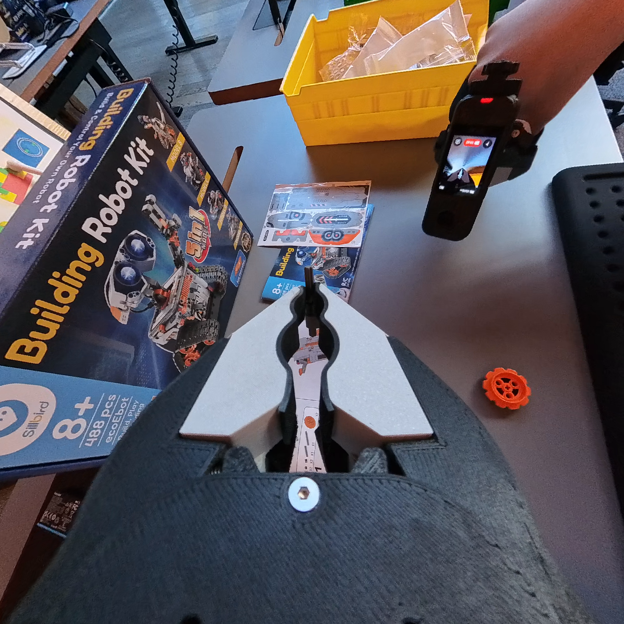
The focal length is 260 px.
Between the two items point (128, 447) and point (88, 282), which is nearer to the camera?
point (128, 447)

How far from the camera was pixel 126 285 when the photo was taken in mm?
226

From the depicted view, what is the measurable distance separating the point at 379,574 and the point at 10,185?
0.394m

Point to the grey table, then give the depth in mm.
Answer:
(439, 304), 322 mm

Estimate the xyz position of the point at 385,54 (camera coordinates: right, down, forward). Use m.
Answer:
(0.115, -0.404, 0.411)

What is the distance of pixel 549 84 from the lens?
20.7 cm

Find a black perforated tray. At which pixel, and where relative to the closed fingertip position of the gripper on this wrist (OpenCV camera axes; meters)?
[597, 256], offset (0.307, -0.045, 0.128)

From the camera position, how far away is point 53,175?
205 millimetres

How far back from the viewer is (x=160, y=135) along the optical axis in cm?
24.7

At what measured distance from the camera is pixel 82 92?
100.52 inches

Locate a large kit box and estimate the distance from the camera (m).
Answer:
[111, 256], 0.213 m

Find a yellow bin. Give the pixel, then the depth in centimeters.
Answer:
(371,108), 40.0 centimeters

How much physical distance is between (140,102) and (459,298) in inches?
14.89

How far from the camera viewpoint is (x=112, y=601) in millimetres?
39

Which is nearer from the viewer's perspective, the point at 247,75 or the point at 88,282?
the point at 88,282

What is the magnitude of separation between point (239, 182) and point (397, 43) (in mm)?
331

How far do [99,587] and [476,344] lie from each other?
13.16 inches

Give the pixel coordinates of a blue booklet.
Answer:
[315, 270]

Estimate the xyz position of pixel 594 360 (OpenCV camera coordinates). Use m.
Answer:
(0.279, 0.048, 0.258)

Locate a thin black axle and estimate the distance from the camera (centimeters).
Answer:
(309, 300), 13.6 centimeters

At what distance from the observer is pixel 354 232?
389 mm

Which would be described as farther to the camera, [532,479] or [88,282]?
[532,479]

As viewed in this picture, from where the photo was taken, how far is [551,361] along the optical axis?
27.1 cm
